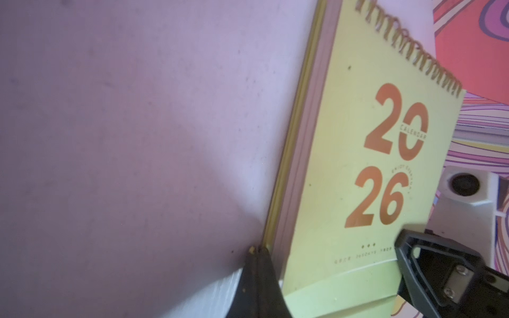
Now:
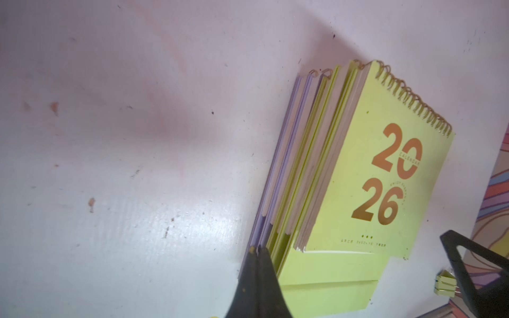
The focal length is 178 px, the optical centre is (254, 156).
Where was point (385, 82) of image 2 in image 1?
moved
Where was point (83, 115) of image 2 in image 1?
out of view
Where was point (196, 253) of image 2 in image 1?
out of view
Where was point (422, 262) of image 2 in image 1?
out of view
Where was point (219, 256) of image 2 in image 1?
out of view
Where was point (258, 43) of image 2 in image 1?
out of view
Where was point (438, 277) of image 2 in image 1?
out of view
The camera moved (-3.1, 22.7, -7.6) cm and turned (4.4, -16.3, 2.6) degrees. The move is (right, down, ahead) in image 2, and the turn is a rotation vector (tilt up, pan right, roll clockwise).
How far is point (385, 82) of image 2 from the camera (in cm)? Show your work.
Same point in image 1: it moved, so can't triangulate
Depth ≈ 13.1 cm
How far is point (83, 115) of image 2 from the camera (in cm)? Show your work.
Same point in image 1: out of view, so can't triangulate
Depth ≈ 11.8 cm
